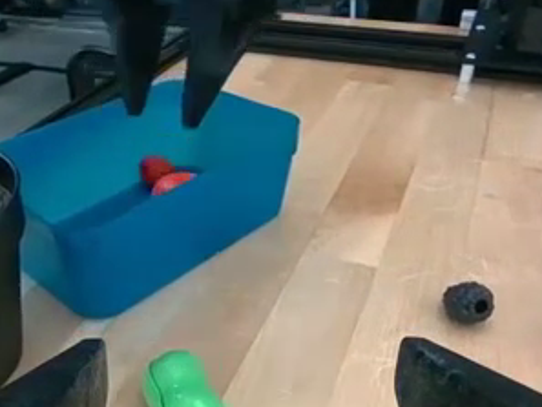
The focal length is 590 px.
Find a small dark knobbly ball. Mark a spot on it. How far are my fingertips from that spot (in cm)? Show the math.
Where the fingertips would meet: at (250, 370), depth: about 11.0 cm
Small dark knobbly ball: at (468, 298), depth: about 31.0 cm
Forward = object depth - fingertip depth = 31.0 - 11.0 = 20.0 cm
Right of the fingertips: about 13.3 cm
Down from the fingertips: about -0.3 cm
Total distance = sqrt(forward^2 + right^2 + down^2) = sqrt(20.0^2 + 13.3^2 + (-0.3)^2) = 24.0 cm
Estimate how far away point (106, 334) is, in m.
0.33
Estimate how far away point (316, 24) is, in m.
0.73
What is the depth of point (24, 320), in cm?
33.7
